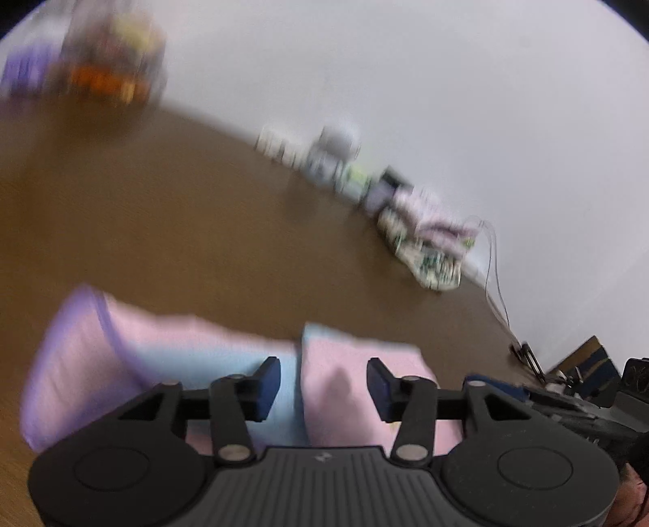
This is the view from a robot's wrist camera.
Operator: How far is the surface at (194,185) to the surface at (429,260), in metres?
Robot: 0.394 metres
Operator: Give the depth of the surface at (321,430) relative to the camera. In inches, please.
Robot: The camera is 6.9 inches from the surface at (321,430).
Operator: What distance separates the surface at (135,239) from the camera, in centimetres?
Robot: 21.3 centimetres, roughly.
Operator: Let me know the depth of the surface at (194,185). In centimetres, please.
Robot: It's about 32.3 centimetres away.
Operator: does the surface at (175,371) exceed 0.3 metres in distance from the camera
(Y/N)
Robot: N.
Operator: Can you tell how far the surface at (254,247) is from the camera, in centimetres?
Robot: 30.1 centimetres from the camera.
